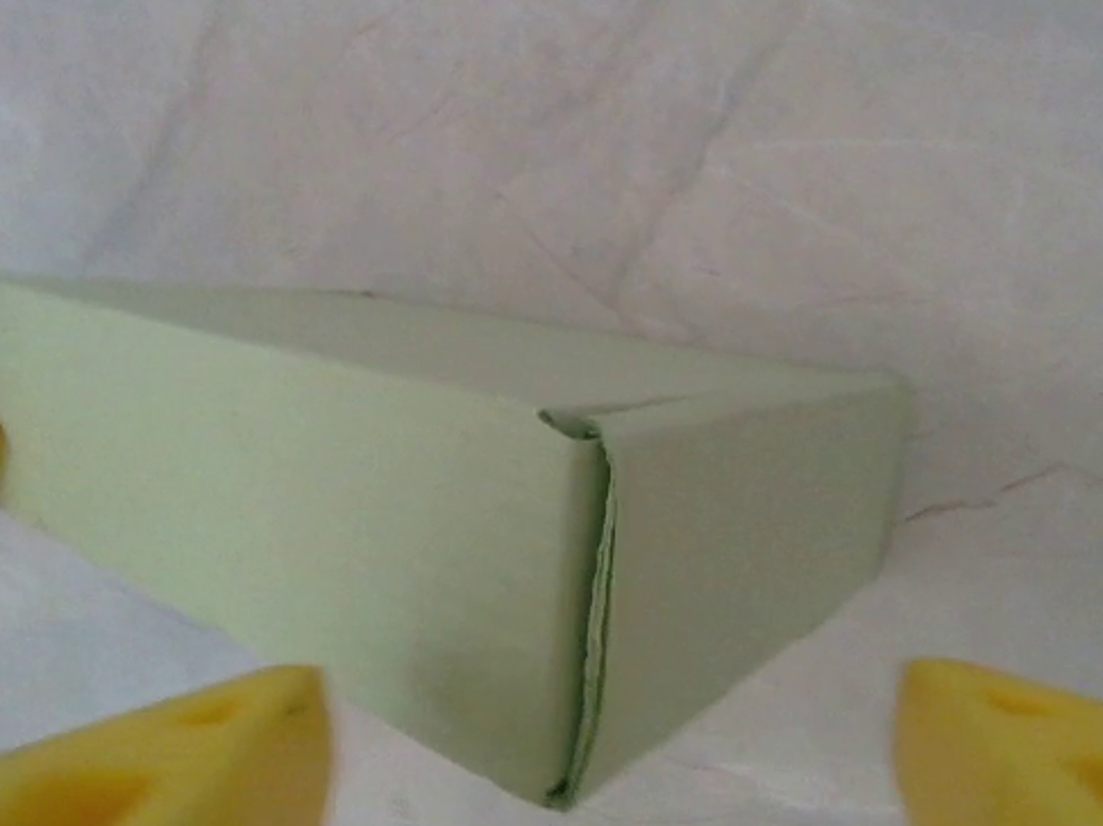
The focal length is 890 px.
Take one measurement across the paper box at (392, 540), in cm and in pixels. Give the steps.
Real size ≈ 14.8 cm
Endpoints: (0, 481), (837, 608)
Size in pixels = √((837 − 0)² + (608 − 481)²) = 847 px
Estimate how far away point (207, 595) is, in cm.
12.3
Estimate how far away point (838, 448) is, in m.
0.136
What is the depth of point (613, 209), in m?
0.200
